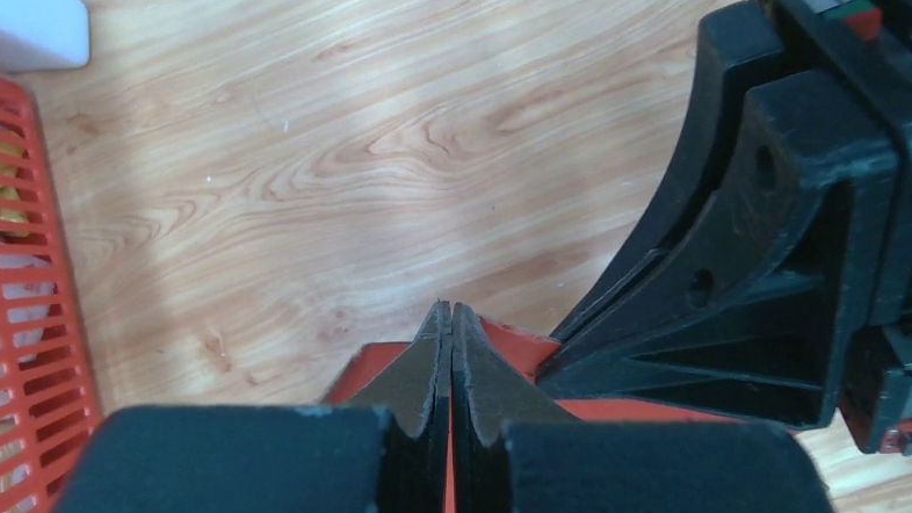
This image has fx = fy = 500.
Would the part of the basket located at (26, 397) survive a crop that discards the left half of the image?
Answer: no
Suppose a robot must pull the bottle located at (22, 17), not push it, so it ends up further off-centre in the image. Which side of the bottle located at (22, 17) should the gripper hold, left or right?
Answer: left
